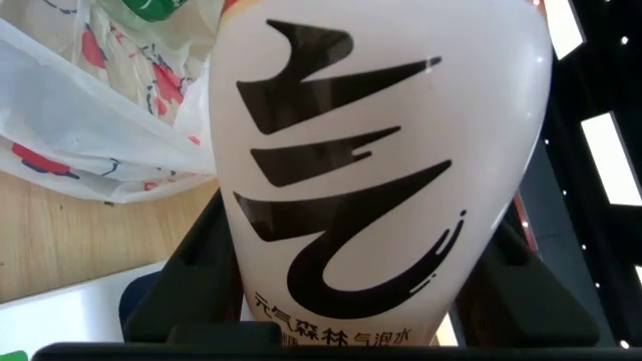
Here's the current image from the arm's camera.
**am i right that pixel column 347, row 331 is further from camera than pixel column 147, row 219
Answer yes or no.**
no

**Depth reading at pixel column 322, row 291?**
7.1 centimeters

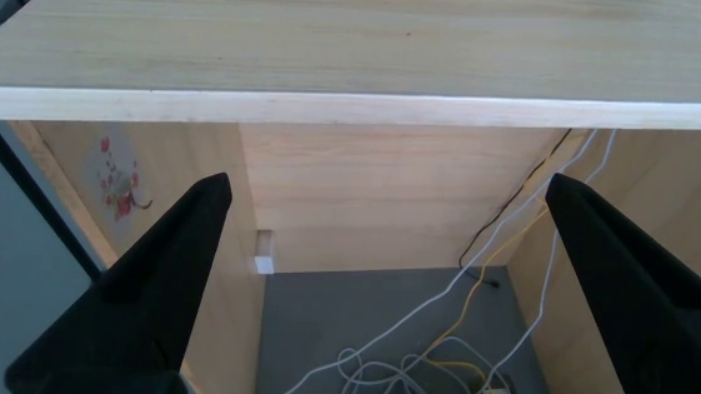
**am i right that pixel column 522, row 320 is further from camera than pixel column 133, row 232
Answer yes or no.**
yes

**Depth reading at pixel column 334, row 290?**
115.8 centimeters

